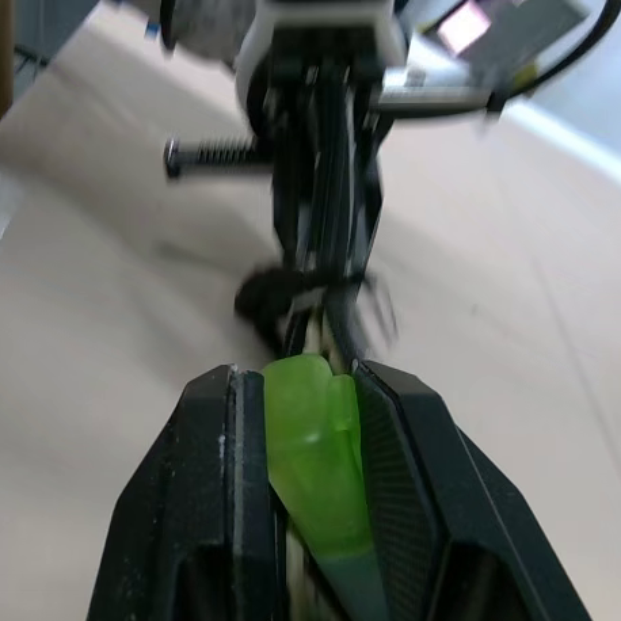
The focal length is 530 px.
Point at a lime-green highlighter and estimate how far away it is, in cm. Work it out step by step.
Pixel: (315, 468)
Endpoints: (301, 356), (334, 593)
Size in the image = √((334 − 301)² + (593 − 356)²) = 239 px
Physical size ≈ 4.0 cm
Distance from the camera = focal length × physical size ÷ size in the image = 530 × 4.0 ÷ 239 = 8.9 cm
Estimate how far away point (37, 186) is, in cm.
25.3
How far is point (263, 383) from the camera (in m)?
0.089
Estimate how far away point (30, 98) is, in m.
0.292
